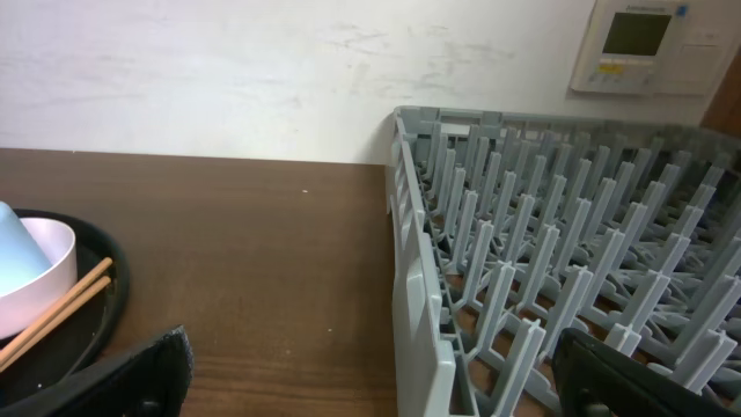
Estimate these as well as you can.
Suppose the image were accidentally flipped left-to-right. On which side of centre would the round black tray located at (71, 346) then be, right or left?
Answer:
right
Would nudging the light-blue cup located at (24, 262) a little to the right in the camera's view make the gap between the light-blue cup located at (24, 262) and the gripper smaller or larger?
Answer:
smaller
